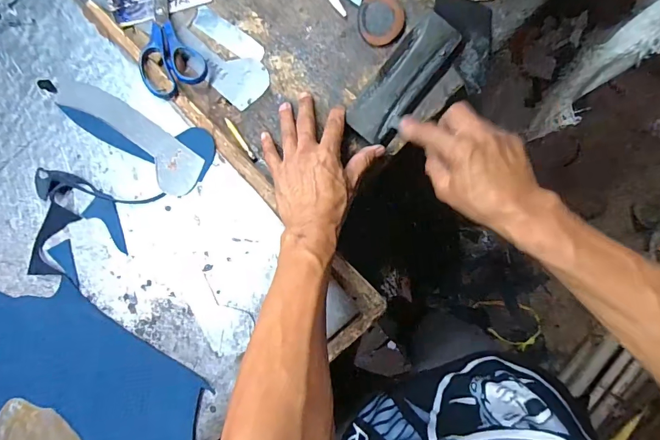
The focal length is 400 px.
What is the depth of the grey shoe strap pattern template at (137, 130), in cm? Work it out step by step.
Endpoints: (57, 82), (196, 184)
True size ≈ 20.1 cm
Apparent size = sqrt((196 - 57)^2 + (184 - 82)^2) = 172 px
Depth = focal length * true size / apparent size = 400 * 20.1 / 172 = 46.7 cm
